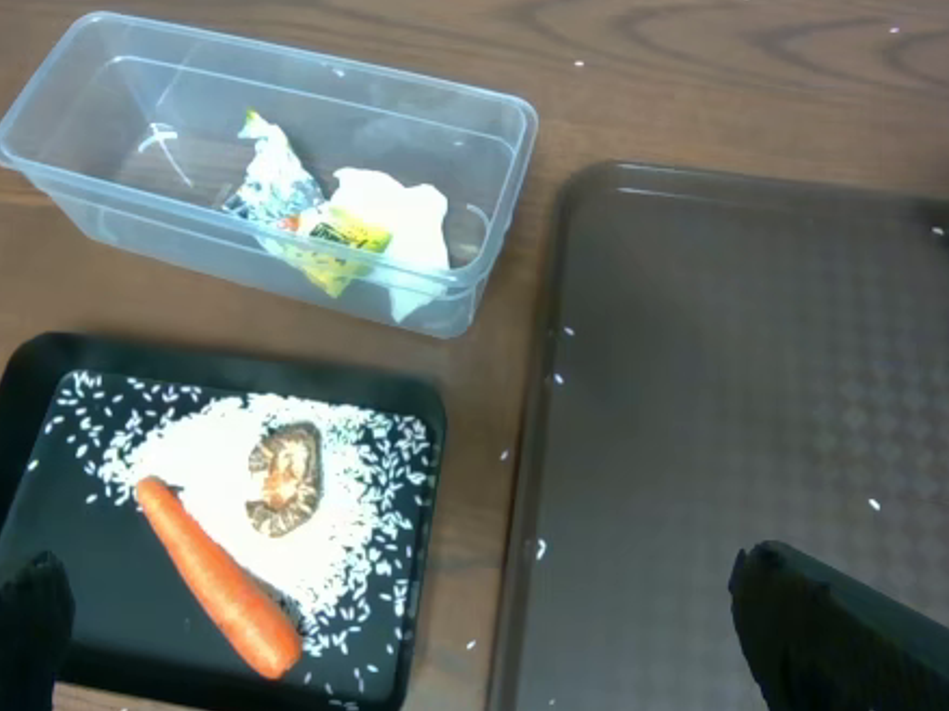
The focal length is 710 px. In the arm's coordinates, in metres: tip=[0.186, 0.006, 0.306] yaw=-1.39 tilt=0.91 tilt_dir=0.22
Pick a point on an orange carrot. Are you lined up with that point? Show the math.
Orange carrot: pixel (247, 614)
Where the gripper would land if lowered vertically: (422, 649)
Gap right in the picture: about -0.091 m
Gap up in the picture: about 0.015 m
Picture right, in the arm's axes = (cos(yaw), sin(yaw)) = (cos(-1.39), sin(-1.39)) = (0.180, -0.984)
Picture up, in the arm's axes = (-sin(yaw), cos(yaw)) = (0.984, 0.180)
Move = gap right * picture right + gap up * picture up = -0.091 * (0.180, -0.984) + 0.015 * (0.984, 0.180) = (-0.002, 0.092) m
Target = tip + move = (0.186, 0.006) + (-0.002, 0.092) = (0.184, 0.098) m
Distance to move = sqrt((-0.002)^2 + 0.092^2) = 0.092 m
Lined up (within 0.02 m)? 0.092 >= 0.02, so no
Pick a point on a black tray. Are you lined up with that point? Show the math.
Black tray: pixel (150, 649)
Where the gripper would land if lowered vertically: (422, 649)
Gap right in the picture: about -0.149 m
Gap up in the picture: about -0.002 m
Picture right, in the arm's axes = (cos(yaw), sin(yaw)) = (cos(-1.39), sin(-1.39)) = (0.180, -0.984)
Picture up, in the arm's axes = (-sin(yaw), cos(yaw)) = (0.984, 0.180)
Move = gap right * picture right + gap up * picture up = -0.149 * (0.180, -0.984) + (-0.002) * (0.984, 0.180) = (-0.029, 0.146) m
Target = tip + move = (0.186, 0.006) + (-0.029, 0.146) = (0.157, 0.152) m
Distance to move = sqrt((-0.029)^2 + 0.146^2) = 0.149 m
Lined up (within 0.02 m)? 0.149 >= 0.02, so no
